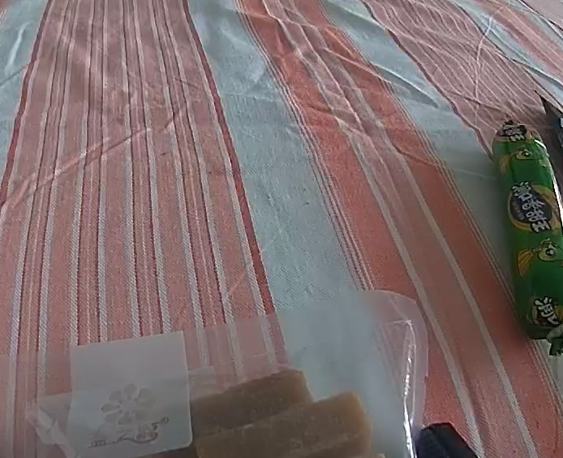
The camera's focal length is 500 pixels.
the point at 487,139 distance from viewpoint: 22.0 centimetres
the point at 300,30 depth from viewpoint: 26.6 centimetres
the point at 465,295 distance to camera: 15.5 centimetres
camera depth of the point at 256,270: 15.0 centimetres
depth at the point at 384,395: 12.8 centimetres
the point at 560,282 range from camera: 13.8 centimetres
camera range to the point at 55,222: 15.3 centimetres
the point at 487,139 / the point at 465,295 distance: 9.8 centimetres
